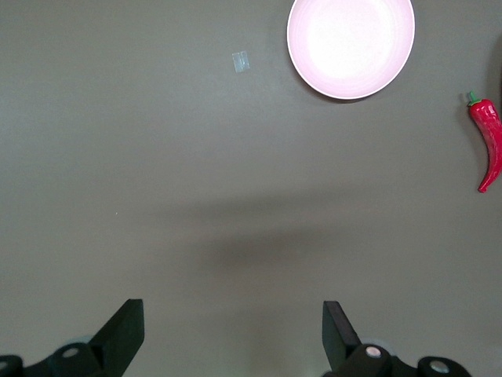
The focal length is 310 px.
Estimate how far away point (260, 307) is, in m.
0.586
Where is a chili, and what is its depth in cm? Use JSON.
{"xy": [488, 144], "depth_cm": 51.5}
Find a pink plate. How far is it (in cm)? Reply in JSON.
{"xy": [351, 43], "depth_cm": 48.6}
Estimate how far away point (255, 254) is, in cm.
56.6
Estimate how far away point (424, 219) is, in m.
0.548
